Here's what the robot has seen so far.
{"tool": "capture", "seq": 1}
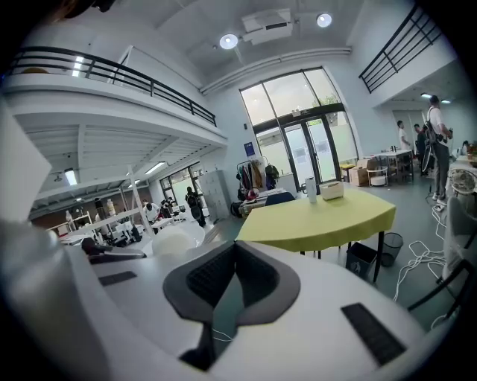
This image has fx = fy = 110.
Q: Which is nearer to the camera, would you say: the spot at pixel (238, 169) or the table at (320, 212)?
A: table at (320, 212)
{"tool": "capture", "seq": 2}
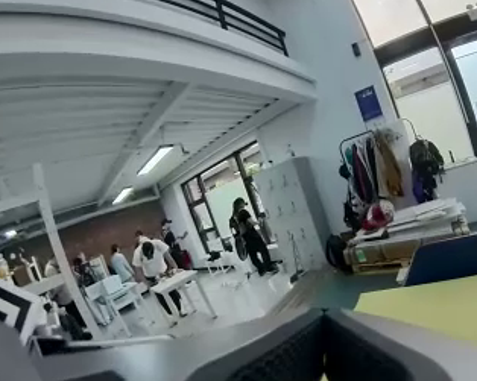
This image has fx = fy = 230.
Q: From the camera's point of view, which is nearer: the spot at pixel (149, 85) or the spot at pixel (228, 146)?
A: spot at pixel (149, 85)
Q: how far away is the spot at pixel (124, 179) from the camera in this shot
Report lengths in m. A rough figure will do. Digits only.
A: 5.3
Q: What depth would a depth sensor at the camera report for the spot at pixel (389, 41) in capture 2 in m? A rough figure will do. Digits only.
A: 2.5
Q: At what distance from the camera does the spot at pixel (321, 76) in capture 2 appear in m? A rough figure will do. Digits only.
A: 3.2
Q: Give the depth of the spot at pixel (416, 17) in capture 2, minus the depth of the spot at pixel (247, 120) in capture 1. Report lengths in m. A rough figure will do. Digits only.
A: -1.5
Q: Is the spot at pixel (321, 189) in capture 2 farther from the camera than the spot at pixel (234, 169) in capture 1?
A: Nope
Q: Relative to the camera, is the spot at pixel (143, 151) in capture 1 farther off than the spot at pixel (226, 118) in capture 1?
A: Nope
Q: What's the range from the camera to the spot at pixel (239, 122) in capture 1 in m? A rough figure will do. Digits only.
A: 3.7
